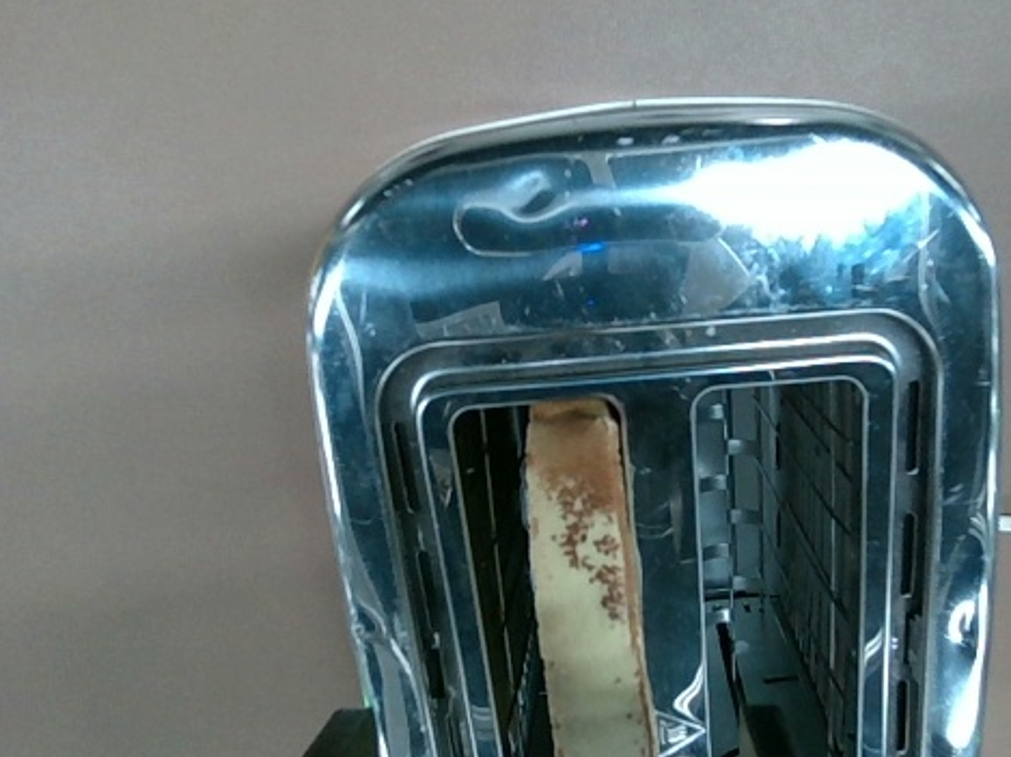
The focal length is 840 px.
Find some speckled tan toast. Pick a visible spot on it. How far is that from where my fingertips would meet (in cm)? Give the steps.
Where the fingertips would meet: at (557, 738), depth ≈ 16.4 cm
Speckled tan toast: at (589, 637), depth ≈ 16.1 cm
Ahead = object depth - fingertip depth = 16.1 - 16.4 = -0.3 cm
Right of the fingertips ≈ 0.6 cm
Down from the fingertips ≈ -2.1 cm
Distance = √(ahead² + right² + down²) = √((-0.3)² + 0.6² + (-2.1)²) = 2.2 cm
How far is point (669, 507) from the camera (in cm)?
18.6
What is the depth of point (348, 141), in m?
0.33
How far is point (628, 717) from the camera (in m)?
0.17
